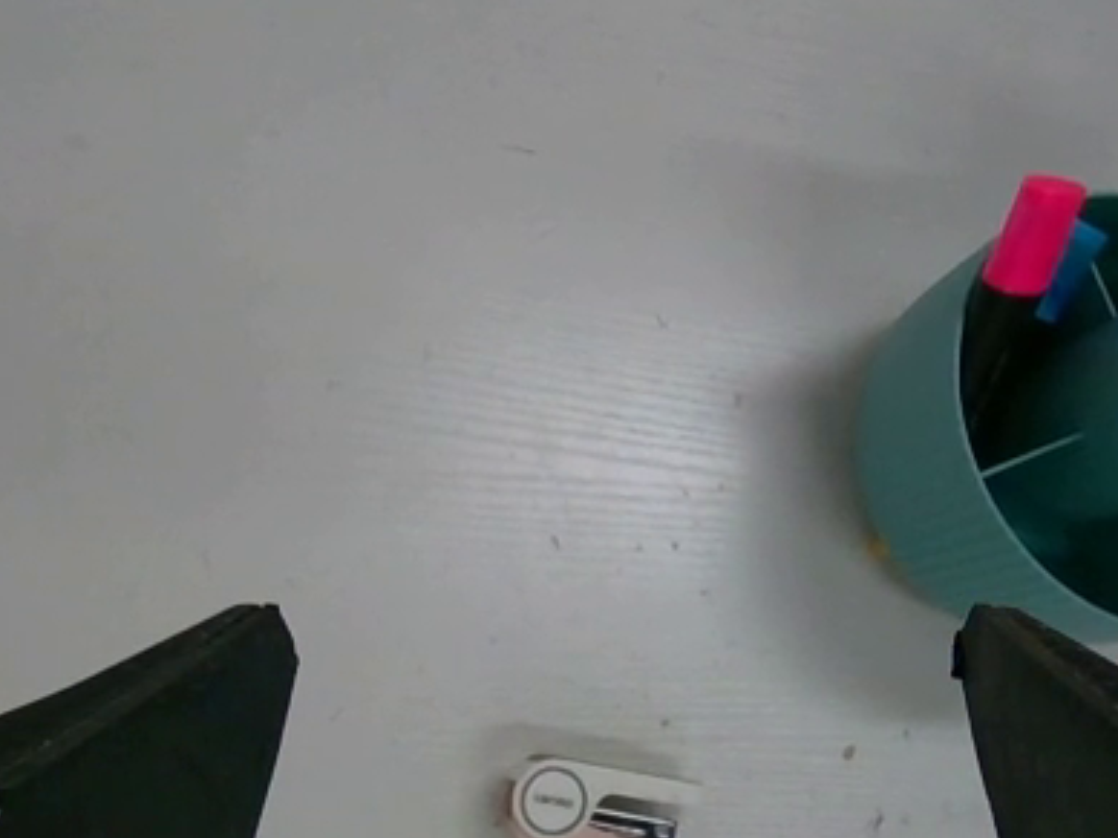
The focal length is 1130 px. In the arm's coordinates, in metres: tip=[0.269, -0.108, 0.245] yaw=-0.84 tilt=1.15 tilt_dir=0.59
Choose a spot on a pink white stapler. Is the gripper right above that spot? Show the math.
Pink white stapler: at (603, 825)
Where the gripper would land: (443, 727)
Gap right in the image: about 0.050 m
Gap up in the image: about -0.031 m
Image right, in the arm's axes = (cos(yaw), sin(yaw)) = (cos(-0.84), sin(-0.84)) = (0.667, -0.745)
Image up, in the arm's axes = (-sin(yaw), cos(yaw)) = (0.745, 0.667)
Move = gap right * image right + gap up * image up = 0.050 * (0.667, -0.745) + (-0.031) * (0.745, 0.667) = (0.010, -0.058) m
New position = tip + move = (0.269, -0.108) + (0.010, -0.058) = (0.279, -0.166) m
Length of the move = sqrt(0.010^2 + (-0.058)^2) = 0.059 m
Lined up (within 0.02 m)? 0.059 >= 0.02, so no
